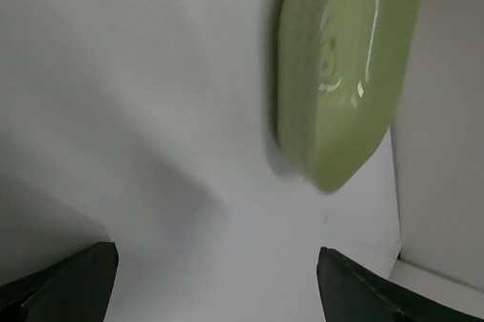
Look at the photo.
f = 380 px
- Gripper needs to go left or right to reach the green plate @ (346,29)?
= right
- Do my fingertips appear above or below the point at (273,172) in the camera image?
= below
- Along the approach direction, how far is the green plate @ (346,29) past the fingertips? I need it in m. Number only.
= 0.161
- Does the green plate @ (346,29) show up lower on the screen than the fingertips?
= no
